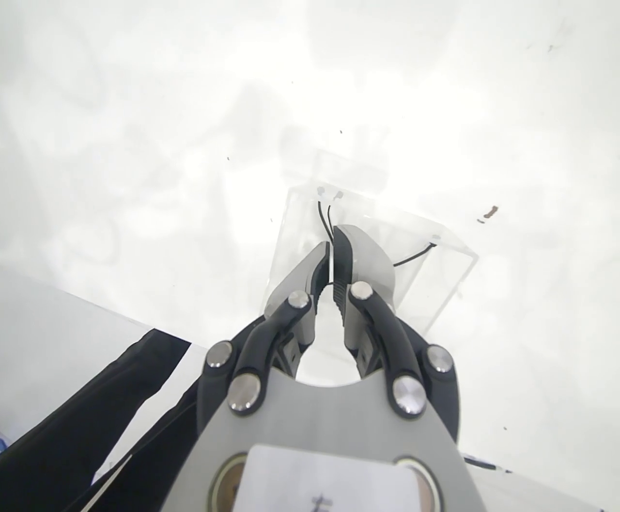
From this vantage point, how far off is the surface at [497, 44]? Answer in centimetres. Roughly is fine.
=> 10 centimetres
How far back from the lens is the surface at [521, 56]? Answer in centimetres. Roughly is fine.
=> 10 centimetres
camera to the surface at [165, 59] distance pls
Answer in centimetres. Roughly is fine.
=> 13 centimetres
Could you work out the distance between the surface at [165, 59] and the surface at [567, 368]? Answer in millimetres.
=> 333 millimetres
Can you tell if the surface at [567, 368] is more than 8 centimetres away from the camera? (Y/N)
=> Y
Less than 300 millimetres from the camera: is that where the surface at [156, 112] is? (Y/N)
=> Y
